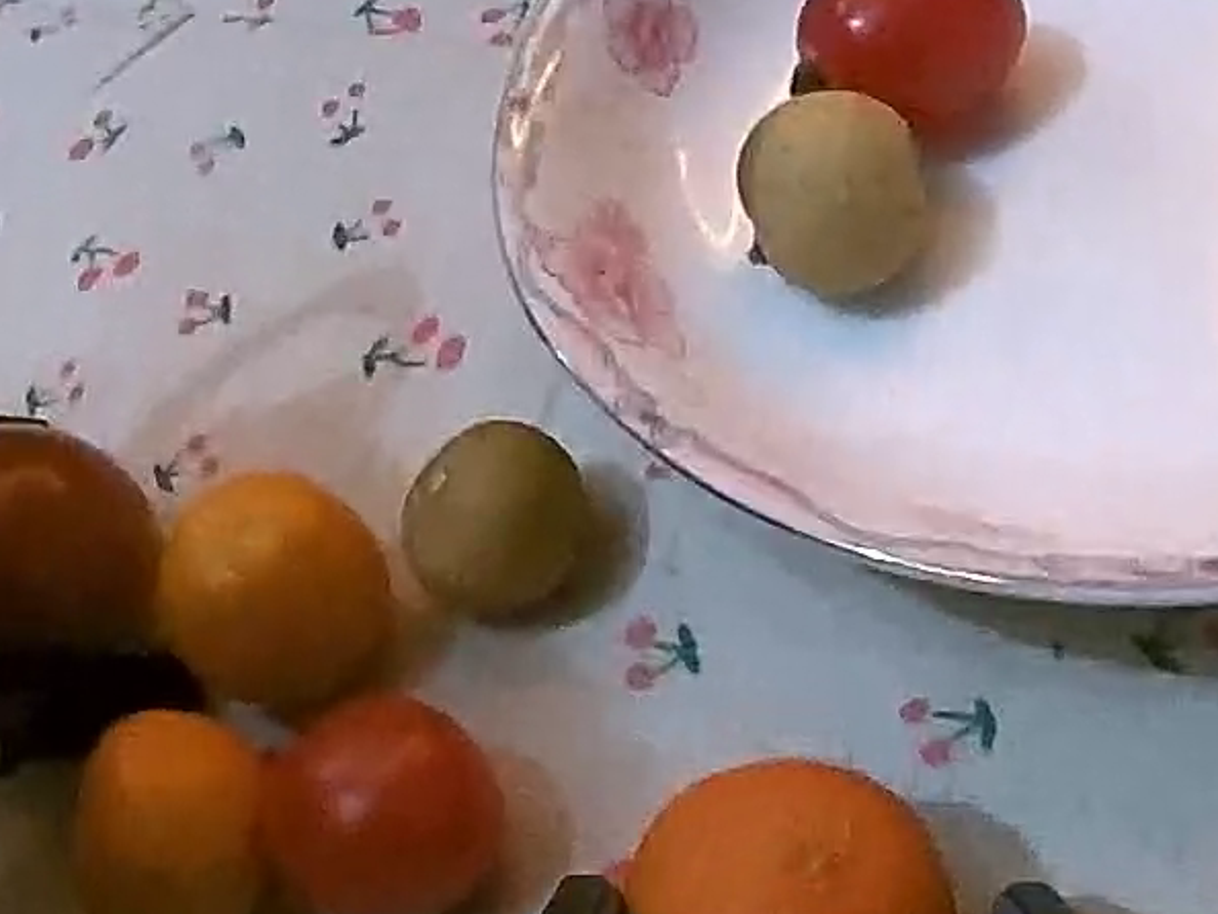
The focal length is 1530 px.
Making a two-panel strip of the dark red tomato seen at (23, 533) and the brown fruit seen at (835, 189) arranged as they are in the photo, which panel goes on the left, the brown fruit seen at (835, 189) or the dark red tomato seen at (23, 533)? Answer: the dark red tomato
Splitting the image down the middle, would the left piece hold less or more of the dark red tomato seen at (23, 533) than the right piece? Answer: more
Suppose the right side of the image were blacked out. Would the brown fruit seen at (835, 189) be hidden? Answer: yes
